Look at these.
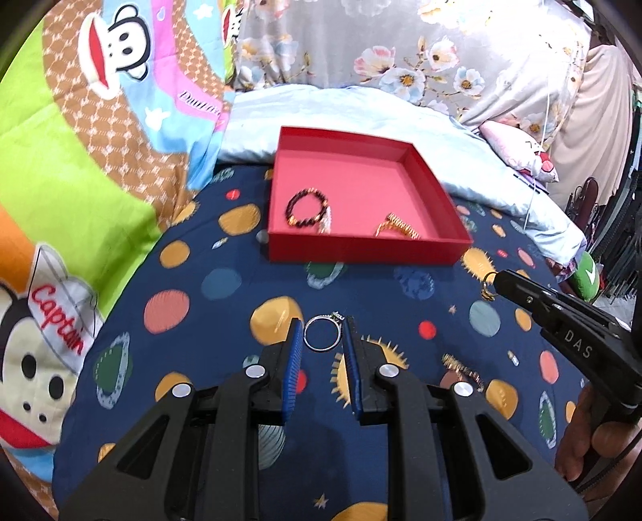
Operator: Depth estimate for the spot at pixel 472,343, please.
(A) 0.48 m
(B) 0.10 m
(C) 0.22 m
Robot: (C) 0.22 m
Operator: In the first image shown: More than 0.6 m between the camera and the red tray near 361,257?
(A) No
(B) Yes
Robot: (A) No
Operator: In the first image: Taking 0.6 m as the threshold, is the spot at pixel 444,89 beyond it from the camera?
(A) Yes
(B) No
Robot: (A) Yes
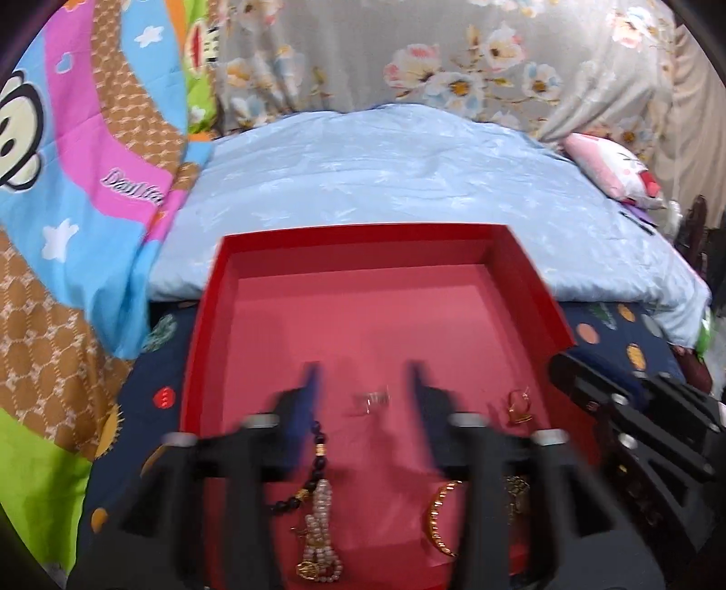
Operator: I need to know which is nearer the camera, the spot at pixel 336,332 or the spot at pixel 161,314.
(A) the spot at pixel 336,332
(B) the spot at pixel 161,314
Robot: (A) the spot at pixel 336,332
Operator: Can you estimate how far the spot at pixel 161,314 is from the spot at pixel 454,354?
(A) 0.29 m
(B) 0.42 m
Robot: (A) 0.29 m
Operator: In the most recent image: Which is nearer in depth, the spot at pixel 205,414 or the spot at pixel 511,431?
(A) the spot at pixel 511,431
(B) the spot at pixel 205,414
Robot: (B) the spot at pixel 205,414
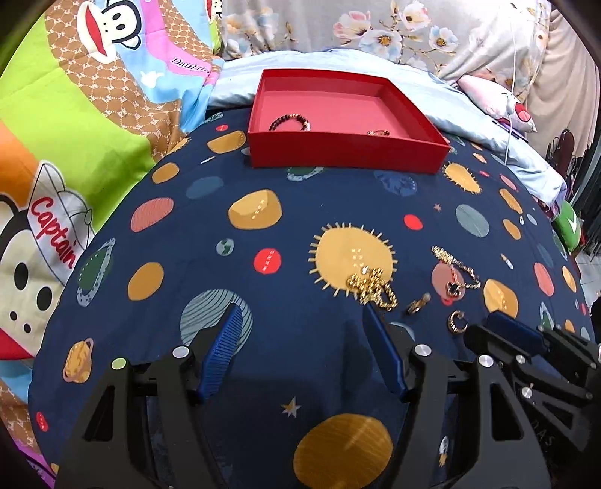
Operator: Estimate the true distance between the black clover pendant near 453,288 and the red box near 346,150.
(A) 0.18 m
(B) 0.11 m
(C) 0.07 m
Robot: (A) 0.18 m
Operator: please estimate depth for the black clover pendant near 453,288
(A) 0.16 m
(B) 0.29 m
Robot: (A) 0.16 m
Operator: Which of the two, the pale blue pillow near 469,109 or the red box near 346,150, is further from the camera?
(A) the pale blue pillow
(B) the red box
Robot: (A) the pale blue pillow
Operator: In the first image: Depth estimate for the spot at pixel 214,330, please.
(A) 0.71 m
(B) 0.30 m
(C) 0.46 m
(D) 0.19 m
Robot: (D) 0.19 m
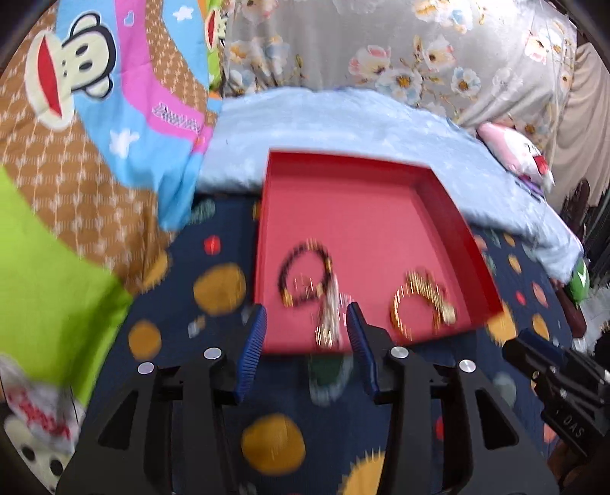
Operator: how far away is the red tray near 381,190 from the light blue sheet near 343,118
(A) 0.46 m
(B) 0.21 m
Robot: (A) 0.46 m
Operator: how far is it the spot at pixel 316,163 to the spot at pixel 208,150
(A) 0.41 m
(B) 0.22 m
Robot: (B) 0.22 m
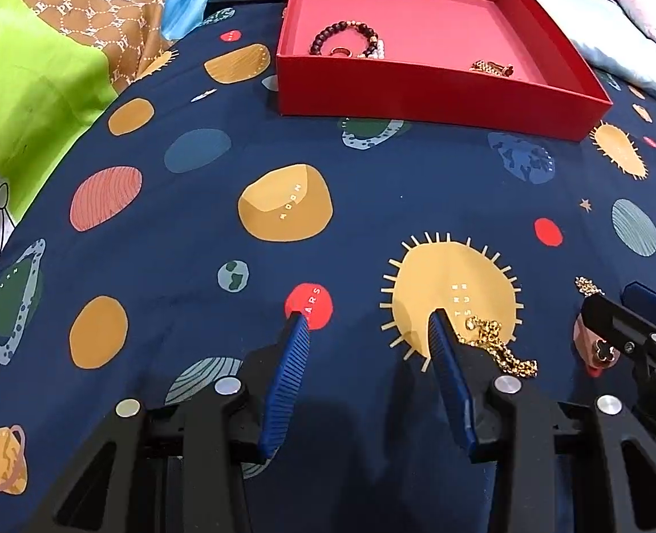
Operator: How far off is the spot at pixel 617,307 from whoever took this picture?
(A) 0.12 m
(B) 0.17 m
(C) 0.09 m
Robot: (A) 0.12 m
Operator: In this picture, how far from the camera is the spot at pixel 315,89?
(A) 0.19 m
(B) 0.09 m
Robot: (A) 0.19 m
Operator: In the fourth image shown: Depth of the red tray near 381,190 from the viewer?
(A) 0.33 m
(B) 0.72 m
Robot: (A) 0.33 m
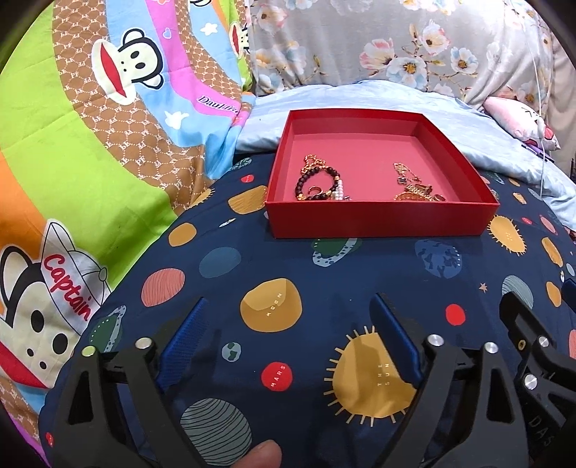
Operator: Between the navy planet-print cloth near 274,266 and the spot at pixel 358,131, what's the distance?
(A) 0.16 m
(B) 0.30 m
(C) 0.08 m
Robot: (B) 0.30 m
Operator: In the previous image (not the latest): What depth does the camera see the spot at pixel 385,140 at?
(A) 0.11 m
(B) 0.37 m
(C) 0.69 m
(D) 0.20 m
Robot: (D) 0.20 m
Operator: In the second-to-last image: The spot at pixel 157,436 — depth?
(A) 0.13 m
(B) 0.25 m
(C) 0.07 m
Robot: (C) 0.07 m
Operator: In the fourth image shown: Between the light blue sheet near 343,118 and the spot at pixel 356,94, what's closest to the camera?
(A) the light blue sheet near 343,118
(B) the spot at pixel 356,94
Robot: (A) the light blue sheet near 343,118
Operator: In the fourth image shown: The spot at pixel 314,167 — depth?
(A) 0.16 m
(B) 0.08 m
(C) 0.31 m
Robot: (C) 0.31 m
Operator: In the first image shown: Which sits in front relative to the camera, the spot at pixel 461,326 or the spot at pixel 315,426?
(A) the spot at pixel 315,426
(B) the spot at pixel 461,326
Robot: (A) the spot at pixel 315,426
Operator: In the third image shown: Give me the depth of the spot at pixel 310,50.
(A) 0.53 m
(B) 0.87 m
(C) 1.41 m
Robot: (B) 0.87 m
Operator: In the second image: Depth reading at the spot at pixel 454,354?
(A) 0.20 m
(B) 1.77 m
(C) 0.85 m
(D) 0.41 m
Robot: (A) 0.20 m
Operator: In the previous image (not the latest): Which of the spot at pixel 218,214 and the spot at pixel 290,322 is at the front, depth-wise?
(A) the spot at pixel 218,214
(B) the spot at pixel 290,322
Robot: (B) the spot at pixel 290,322
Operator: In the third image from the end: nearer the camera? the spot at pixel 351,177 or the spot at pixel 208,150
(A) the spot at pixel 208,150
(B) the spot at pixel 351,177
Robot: (B) the spot at pixel 351,177
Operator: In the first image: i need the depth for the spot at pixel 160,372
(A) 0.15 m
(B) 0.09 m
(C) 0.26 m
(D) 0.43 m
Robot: (A) 0.15 m
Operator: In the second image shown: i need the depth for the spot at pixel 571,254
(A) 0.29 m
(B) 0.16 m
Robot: (A) 0.29 m
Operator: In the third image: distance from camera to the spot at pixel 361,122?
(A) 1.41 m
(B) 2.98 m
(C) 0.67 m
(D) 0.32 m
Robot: (D) 0.32 m
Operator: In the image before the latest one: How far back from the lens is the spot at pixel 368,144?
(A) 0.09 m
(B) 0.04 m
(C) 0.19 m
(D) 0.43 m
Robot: (C) 0.19 m
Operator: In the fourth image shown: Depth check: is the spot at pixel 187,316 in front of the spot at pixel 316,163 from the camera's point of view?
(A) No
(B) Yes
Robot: (B) Yes
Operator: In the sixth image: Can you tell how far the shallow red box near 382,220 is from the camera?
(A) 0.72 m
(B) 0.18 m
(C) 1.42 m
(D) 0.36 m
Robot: (B) 0.18 m
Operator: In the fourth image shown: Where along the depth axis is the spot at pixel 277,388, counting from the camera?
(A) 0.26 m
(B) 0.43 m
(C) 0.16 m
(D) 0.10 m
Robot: (C) 0.16 m
